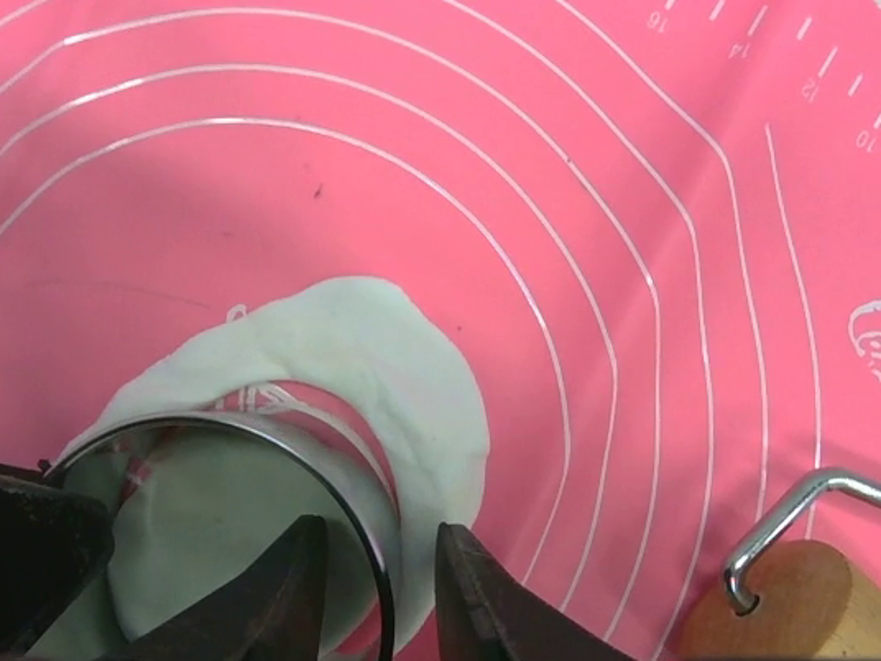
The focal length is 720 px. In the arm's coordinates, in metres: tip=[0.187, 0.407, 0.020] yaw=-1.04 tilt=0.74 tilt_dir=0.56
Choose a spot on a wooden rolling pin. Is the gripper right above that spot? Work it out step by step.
Wooden rolling pin: pixel (801, 579)
Going straight down, the gripper lands at: (378, 475)
Offset right in the picture ≈ 0.077 m
Offset up in the picture ≈ -0.011 m
Picture right, in the arm's axes = (cos(yaw), sin(yaw)) = (cos(-1.04), sin(-1.04)) = (0.506, -0.862)
Picture up, in the arm's axes = (-sin(yaw), cos(yaw)) = (0.862, 0.506)
Move = offset right × picture right + offset up × picture up = 0.077 × (0.506, -0.862) + (-0.011) × (0.862, 0.506) = (0.029, -0.072) m
New position = tip + move = (0.187, 0.407) + (0.029, -0.072) = (0.216, 0.335) m
Length of the move = √(0.029² + (-0.072)²) = 0.078 m
Lined up (within 0.02 m)? 0.078 ≥ 0.02, so no
